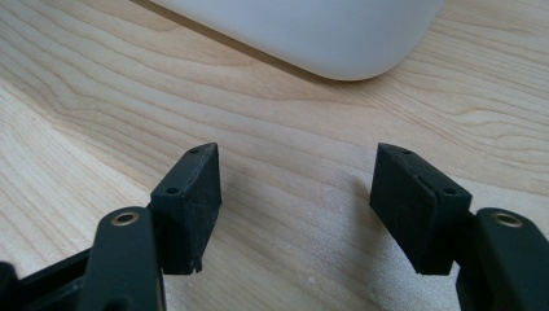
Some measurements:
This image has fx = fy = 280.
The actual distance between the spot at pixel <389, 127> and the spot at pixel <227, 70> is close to 80 mm.
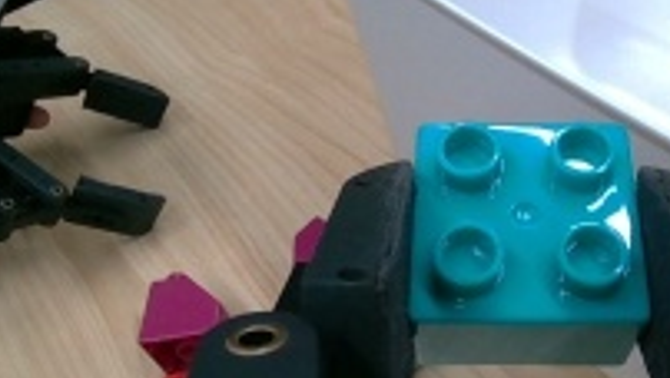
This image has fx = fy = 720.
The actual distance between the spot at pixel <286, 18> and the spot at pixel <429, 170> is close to 383 mm.
